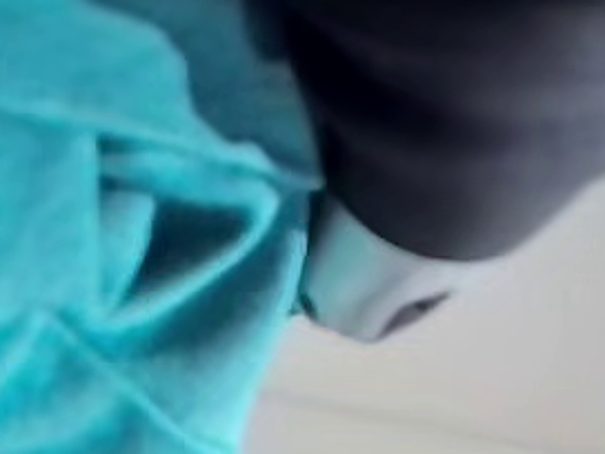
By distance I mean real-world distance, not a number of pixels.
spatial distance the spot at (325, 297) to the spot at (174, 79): 3.4 cm
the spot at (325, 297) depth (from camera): 8.3 cm
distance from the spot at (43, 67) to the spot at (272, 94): 2.2 cm
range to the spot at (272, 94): 6.5 cm
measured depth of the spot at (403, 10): 5.4 cm
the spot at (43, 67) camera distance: 5.4 cm
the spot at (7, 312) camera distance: 5.8 cm
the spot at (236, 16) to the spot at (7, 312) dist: 3.4 cm
